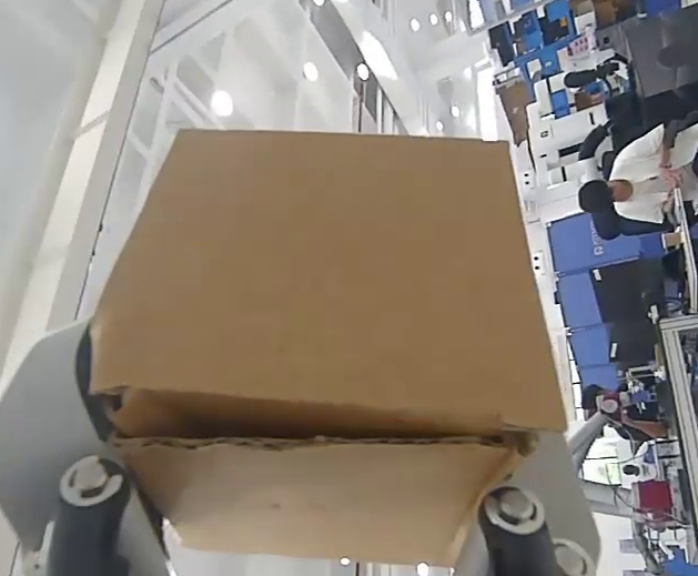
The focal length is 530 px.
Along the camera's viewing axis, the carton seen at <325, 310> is 0.092 m out.
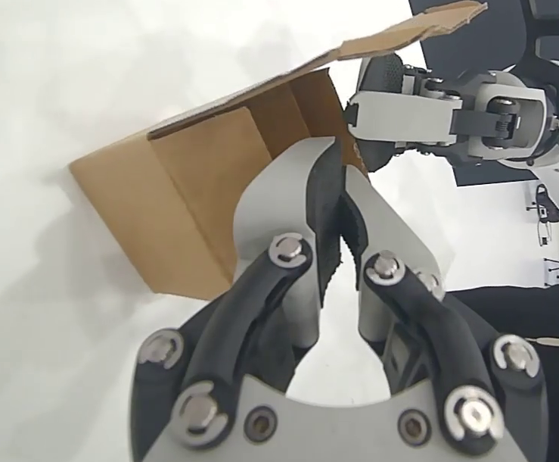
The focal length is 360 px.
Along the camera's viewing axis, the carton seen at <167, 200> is 0.152 m out.
